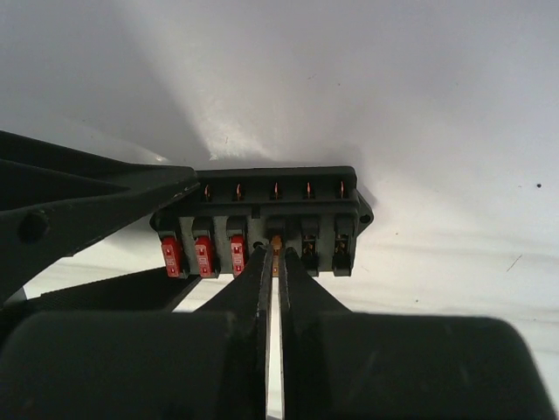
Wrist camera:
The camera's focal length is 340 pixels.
Gripper aimed at the fuse at [204, 248], within 0.58 inches?
nope
What is the distance between the camera and the fuse at [204, 248]? Say it as you would aloud.
six inches
